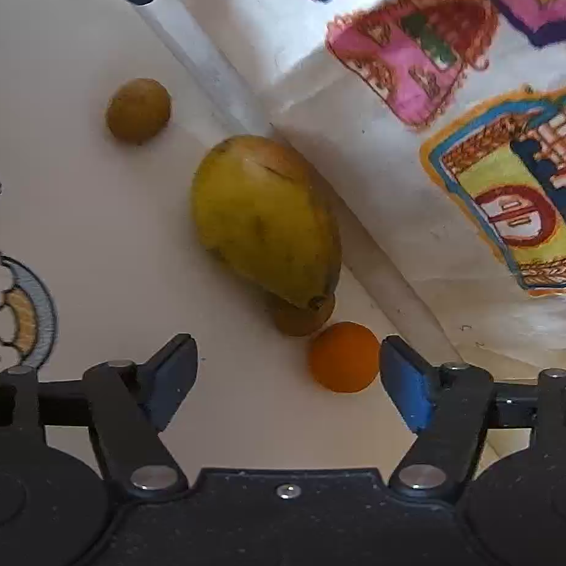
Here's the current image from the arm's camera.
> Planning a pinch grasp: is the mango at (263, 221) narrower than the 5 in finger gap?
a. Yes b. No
a
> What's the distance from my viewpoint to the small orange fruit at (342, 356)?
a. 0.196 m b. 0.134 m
a
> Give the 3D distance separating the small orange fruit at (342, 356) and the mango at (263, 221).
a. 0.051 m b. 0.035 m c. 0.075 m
c
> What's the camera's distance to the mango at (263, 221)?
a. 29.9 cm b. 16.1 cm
b
